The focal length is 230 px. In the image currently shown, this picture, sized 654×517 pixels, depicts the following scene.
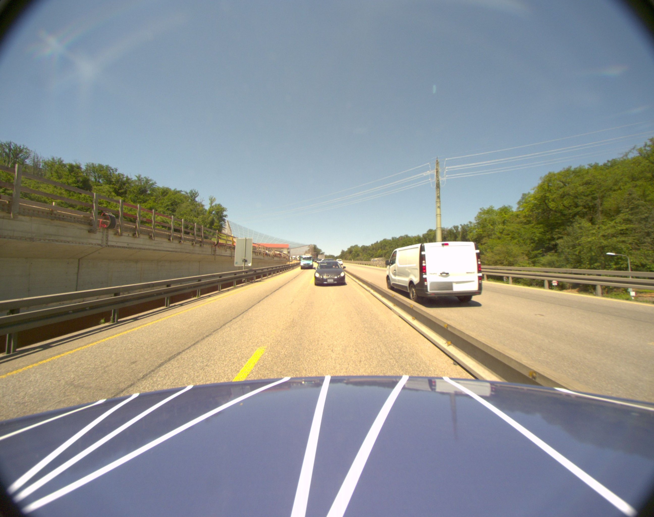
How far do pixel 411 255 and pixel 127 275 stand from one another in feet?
48.3

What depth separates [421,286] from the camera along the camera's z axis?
6.76 m

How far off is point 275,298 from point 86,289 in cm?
863

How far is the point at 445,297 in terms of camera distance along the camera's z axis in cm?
537

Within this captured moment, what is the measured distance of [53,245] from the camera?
27.2 feet

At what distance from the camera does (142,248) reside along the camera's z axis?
1232 cm

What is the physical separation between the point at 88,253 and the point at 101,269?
5.67 ft

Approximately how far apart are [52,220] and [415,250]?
12854 millimetres

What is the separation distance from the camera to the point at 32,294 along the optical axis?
8510 mm

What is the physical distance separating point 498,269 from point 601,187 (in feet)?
215

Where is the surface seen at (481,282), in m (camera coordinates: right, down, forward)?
(3.43, 0.47, 5.14)

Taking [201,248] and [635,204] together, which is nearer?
[201,248]

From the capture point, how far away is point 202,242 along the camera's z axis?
18225mm

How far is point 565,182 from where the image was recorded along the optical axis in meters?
52.7

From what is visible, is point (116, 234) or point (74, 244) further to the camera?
point (116, 234)

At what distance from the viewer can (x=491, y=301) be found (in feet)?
16.8

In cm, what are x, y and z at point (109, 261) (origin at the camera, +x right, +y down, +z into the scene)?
(-1089, 0, 1142)

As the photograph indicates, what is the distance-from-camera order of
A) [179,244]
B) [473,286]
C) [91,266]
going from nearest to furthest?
[473,286] < [91,266] < [179,244]

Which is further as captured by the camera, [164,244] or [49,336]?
[164,244]

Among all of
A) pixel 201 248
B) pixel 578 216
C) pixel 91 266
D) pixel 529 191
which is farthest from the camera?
pixel 529 191

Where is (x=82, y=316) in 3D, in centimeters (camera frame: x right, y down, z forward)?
(-548, 124, 512)

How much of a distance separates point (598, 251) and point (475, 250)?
1986 inches

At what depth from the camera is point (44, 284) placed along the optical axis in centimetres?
886
